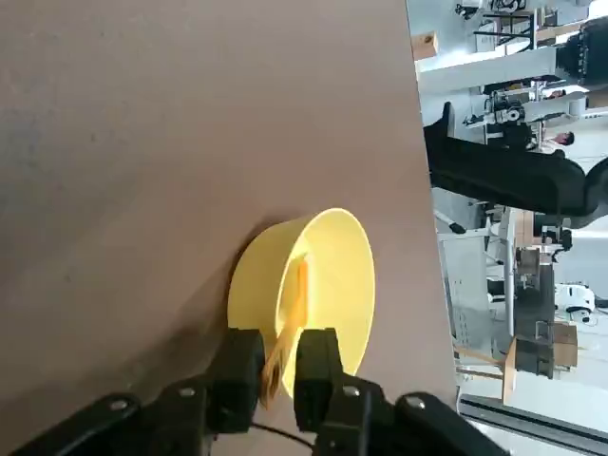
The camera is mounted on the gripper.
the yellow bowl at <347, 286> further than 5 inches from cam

Yes.

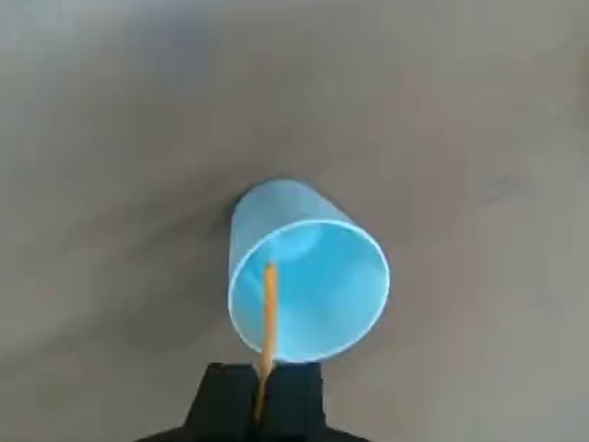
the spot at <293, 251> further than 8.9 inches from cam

Yes.

